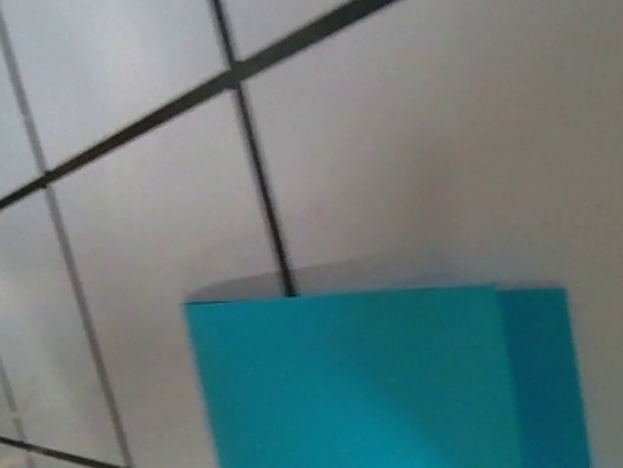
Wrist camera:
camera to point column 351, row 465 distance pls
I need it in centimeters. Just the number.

12.2

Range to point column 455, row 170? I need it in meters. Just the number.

0.101

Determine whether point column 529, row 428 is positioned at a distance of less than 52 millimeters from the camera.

No

